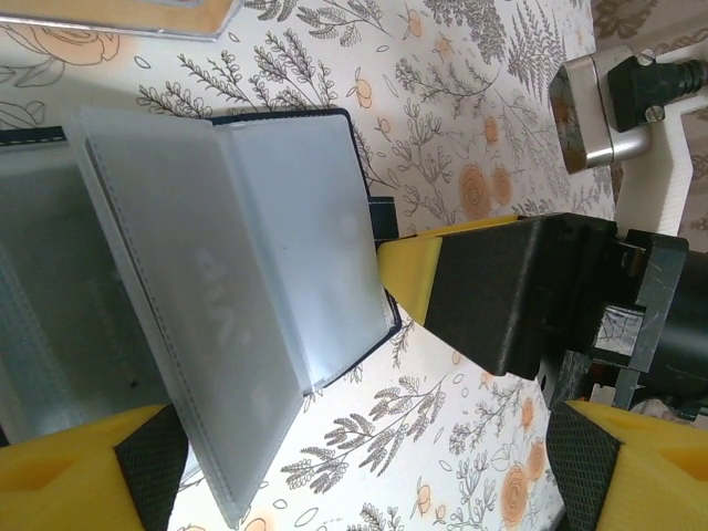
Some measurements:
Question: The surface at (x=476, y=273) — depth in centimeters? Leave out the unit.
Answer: 15.5

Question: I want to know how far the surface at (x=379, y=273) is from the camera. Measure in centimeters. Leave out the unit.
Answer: 18.8

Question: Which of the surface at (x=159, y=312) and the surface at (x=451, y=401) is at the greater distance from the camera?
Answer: surface at (x=451, y=401)

